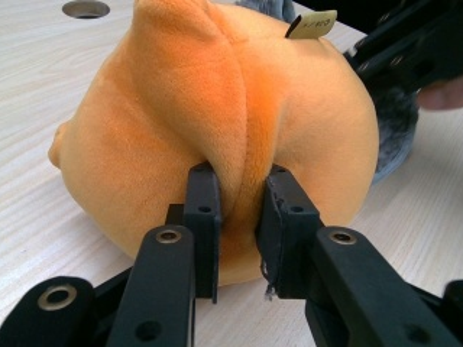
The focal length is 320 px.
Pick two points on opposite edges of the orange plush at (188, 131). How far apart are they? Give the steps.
Actual span ≈ 10.9 cm
Edges: (89, 91), (361, 202)
Apparent span = √((361 - 89)² + (202 - 91)²) = 294 px
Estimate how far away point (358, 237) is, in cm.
6.9
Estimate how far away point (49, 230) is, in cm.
16.8
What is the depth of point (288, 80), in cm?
9.5
